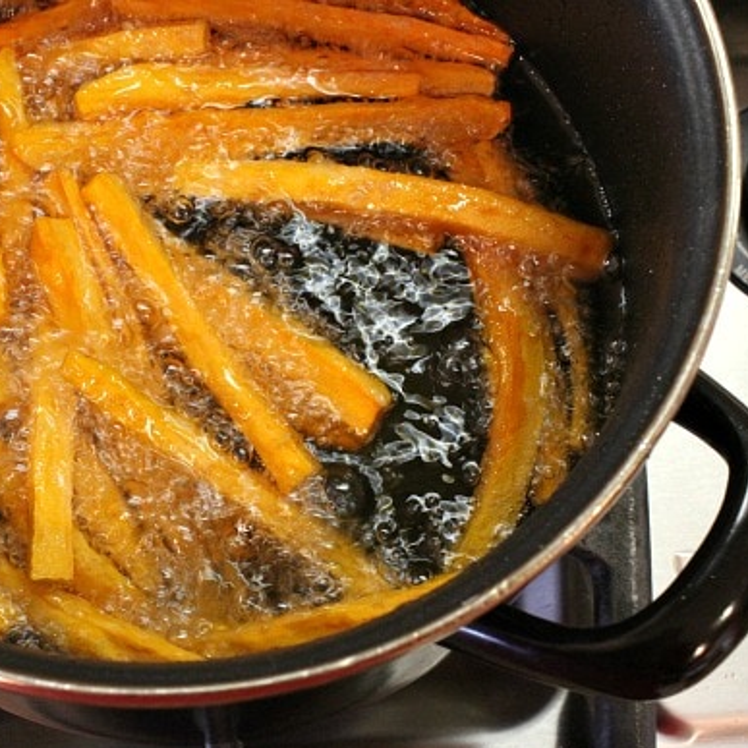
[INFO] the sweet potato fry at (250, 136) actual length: 0.113 m
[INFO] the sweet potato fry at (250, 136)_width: 0.011 m
